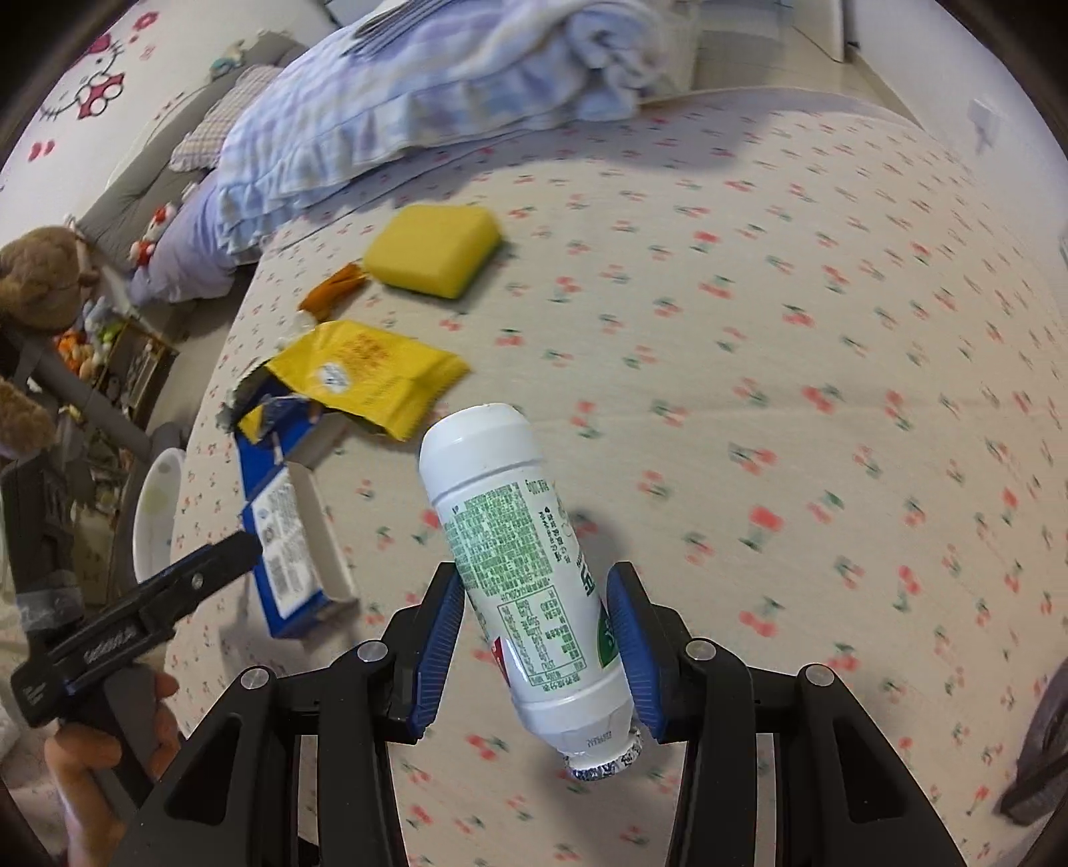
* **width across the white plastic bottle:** 3 centimetres
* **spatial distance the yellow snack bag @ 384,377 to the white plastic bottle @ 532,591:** 16 centimetres
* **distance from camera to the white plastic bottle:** 10 centimetres
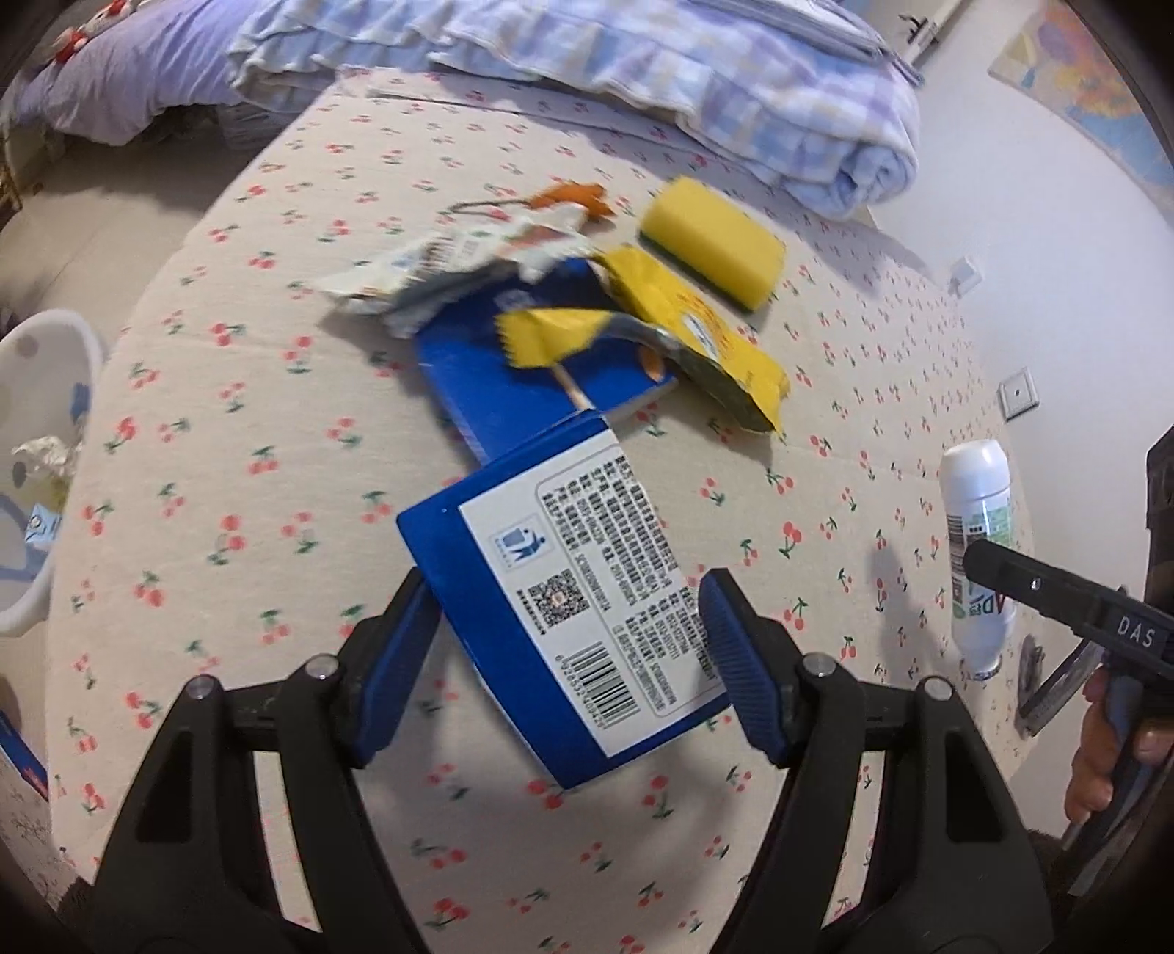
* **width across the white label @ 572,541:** 4 centimetres
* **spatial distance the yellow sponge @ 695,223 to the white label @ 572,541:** 20 centimetres
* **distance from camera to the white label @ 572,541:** 10 centimetres
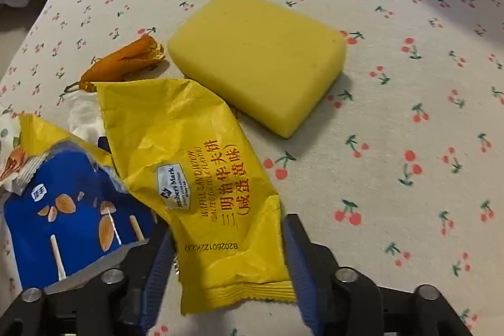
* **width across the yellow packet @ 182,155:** 5 centimetres
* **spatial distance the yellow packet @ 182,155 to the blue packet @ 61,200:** 9 centimetres
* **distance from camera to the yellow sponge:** 13 centimetres
